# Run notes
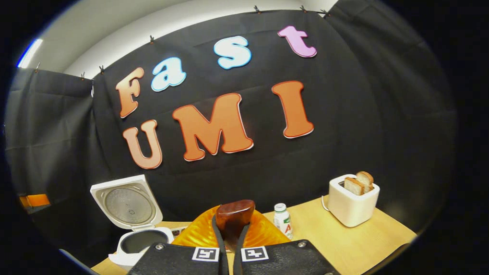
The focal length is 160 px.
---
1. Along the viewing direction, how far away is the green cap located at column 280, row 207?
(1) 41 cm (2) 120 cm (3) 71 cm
1
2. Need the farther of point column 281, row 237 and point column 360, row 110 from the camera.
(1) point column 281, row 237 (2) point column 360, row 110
2
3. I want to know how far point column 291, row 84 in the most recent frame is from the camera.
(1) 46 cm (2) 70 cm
2
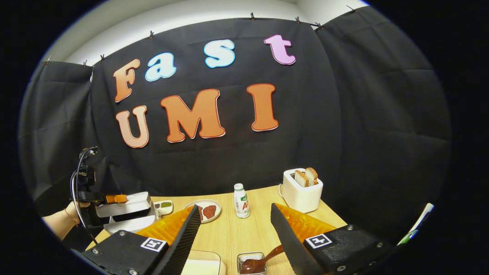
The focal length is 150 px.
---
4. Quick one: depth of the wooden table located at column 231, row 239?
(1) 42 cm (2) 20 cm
1
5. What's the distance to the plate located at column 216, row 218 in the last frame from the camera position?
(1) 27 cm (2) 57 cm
2
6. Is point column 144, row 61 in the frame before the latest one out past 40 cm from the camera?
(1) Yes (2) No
1
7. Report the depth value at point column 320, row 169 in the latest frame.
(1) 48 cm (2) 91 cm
2
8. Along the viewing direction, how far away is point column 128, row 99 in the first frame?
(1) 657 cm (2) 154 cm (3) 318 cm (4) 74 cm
4
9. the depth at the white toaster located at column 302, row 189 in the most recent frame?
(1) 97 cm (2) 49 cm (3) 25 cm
2
